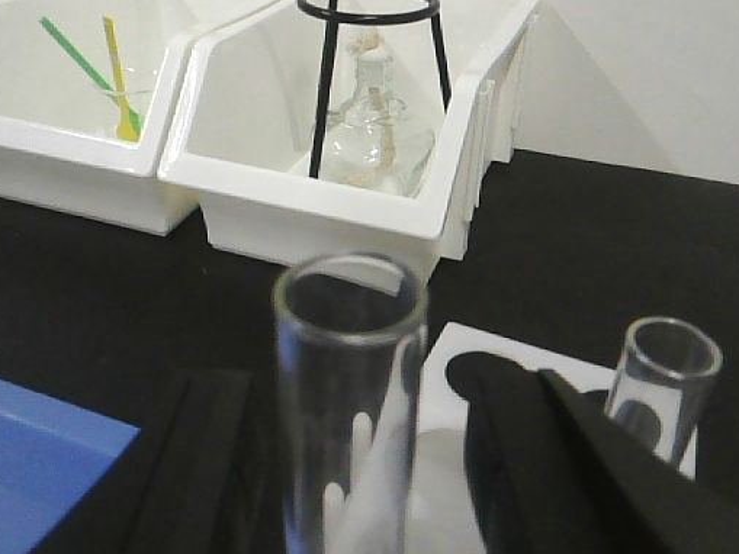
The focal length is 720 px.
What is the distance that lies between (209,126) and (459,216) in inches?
5.61

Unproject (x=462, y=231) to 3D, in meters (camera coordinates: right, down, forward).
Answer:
(0.051, -0.025, 0.395)

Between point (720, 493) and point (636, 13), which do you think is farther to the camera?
point (636, 13)

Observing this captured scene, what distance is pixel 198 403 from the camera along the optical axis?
0.102 metres

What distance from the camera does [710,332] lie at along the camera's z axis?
0.384 metres

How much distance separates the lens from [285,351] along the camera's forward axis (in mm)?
103

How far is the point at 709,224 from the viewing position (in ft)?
1.579

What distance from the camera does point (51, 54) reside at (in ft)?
1.513

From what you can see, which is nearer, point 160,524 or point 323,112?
point 160,524

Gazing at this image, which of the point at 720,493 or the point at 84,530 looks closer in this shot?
the point at 84,530

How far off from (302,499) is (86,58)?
1.474ft

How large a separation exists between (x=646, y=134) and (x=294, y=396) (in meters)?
0.468

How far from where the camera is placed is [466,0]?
1.617 ft

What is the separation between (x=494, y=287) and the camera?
16.08 inches

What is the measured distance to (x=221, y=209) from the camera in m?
0.388

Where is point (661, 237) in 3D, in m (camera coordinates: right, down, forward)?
(0.187, -0.026, 0.465)

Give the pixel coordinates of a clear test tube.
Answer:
[347,386]

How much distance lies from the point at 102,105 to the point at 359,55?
0.719 ft
